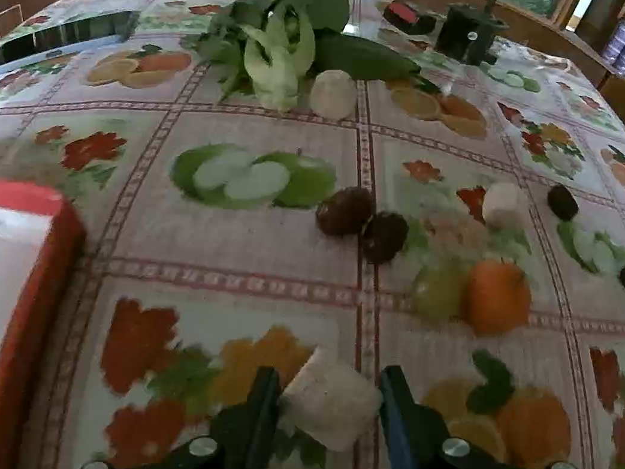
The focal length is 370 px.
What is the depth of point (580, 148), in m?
0.29
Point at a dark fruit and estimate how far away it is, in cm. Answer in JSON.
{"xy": [344, 213], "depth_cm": 15.9}
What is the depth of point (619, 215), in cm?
24.6
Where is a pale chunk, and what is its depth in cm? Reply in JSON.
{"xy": [328, 399], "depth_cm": 10.6}
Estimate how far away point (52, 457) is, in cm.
9.8
